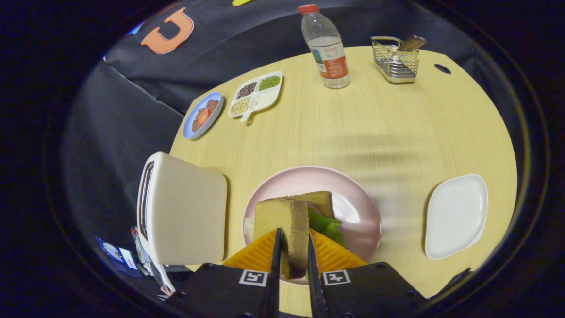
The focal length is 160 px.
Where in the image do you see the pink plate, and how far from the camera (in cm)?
(361, 214), 17.7 cm

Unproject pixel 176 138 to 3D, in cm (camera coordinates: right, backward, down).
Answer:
(-47.3, -57.2, -10.6)

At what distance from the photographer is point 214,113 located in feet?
1.386

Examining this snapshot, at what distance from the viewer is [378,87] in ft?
0.823

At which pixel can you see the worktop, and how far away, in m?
(371, 126), 0.229 m

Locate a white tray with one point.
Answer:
(456,216)

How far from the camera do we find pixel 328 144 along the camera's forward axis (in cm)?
25.2

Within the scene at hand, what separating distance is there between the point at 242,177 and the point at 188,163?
11.5cm

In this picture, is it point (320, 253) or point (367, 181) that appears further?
point (367, 181)

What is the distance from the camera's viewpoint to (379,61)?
8.81 inches

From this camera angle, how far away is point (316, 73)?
34.8 centimetres

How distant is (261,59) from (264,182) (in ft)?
2.002

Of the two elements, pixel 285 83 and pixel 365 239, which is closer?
pixel 365 239

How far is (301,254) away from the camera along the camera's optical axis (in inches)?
3.73

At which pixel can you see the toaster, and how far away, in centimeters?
(184, 211), 19.1 centimeters

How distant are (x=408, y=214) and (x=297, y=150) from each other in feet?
0.711

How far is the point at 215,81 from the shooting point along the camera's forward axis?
0.640 metres

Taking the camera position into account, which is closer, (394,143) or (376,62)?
(394,143)

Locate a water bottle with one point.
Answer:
(327, 48)

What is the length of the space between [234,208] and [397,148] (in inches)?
12.29

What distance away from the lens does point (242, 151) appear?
1.101ft

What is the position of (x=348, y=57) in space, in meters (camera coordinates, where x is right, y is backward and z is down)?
(0.183, -0.330, -0.348)
